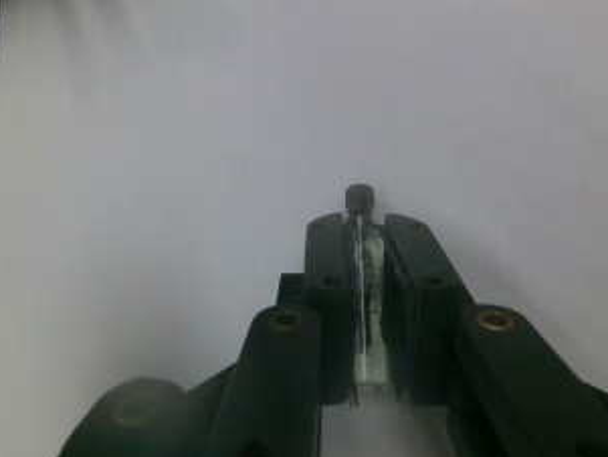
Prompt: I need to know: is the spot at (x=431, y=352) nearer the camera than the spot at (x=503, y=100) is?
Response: yep

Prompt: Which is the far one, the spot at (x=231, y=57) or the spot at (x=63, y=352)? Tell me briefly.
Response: It would be the spot at (x=231, y=57).

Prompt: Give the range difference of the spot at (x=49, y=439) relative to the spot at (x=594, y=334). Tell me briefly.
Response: About 2.1 centimeters further away.

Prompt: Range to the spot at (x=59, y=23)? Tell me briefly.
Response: The depth is 22.4 centimeters.

